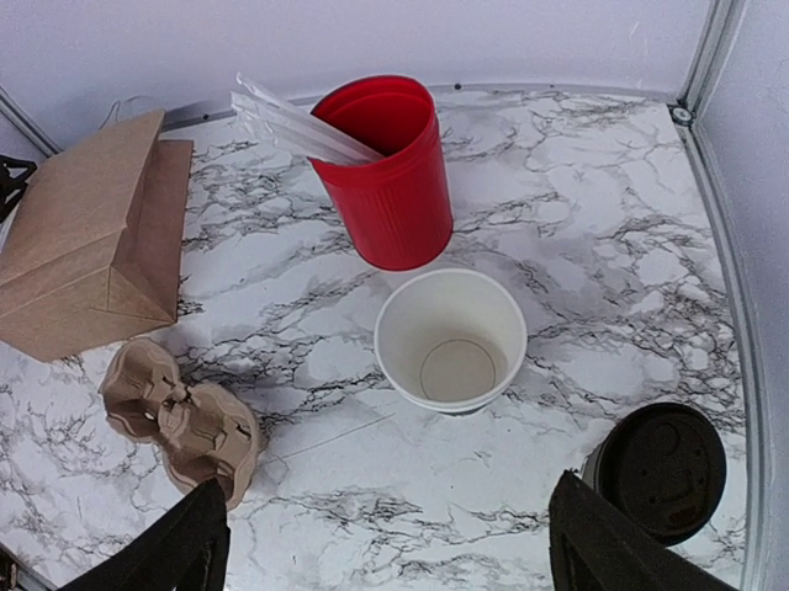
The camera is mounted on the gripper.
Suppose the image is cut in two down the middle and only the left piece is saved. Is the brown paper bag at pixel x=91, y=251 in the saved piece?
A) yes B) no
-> A
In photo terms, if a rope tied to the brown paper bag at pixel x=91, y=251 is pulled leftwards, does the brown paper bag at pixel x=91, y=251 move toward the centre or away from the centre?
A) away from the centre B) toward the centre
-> A
